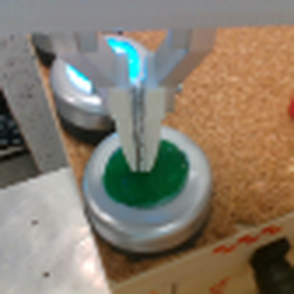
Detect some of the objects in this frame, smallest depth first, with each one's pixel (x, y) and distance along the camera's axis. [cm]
1. silver round push light: [148, 229]; 17.2 cm
2. silver round push light: [75, 96]; 21.4 cm
3. black plastic part: [92, 138]; 23.3 cm
4. black plastic part: [274, 274]; 25.0 cm

